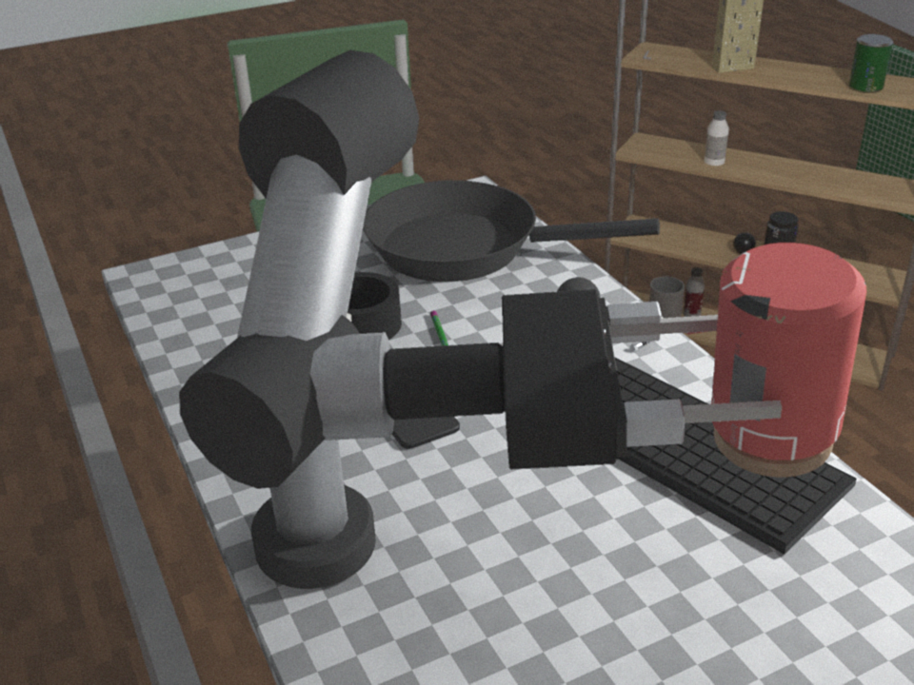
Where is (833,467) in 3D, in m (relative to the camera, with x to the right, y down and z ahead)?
(0.375, 0.125, 1.040)

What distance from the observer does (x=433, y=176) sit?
12.229 ft

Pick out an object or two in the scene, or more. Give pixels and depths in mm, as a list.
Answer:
- jar (785,354): 598 mm

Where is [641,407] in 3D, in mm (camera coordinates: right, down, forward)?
(108, 38, 614)

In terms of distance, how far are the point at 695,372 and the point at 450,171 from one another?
2652 millimetres

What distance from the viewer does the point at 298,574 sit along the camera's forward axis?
932mm

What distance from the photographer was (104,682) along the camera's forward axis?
6.420 feet

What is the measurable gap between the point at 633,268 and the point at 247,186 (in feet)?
4.69

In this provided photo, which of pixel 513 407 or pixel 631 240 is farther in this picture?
pixel 631 240

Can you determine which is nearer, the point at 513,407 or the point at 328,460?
the point at 513,407

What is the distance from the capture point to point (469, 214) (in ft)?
5.03

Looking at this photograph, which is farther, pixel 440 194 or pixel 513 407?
pixel 440 194

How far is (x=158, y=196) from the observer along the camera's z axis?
3.66 metres

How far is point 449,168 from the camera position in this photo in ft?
12.39

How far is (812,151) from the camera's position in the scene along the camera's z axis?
12.480ft

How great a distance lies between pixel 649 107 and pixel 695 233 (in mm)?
1554

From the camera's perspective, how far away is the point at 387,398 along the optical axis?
2.125ft

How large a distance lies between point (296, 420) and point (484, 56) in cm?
435.2
